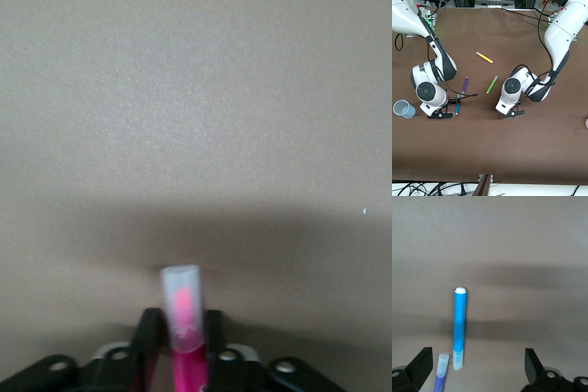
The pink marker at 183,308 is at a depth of 0.134 metres.
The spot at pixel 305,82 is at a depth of 0.141 metres.
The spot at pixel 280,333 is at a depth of 0.151 metres.
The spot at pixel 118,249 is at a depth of 0.151 metres.
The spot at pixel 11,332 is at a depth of 0.157 metres.
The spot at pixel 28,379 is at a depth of 0.102 metres.
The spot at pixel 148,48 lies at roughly 0.143 metres from the camera.
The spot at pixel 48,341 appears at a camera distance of 0.157 metres.
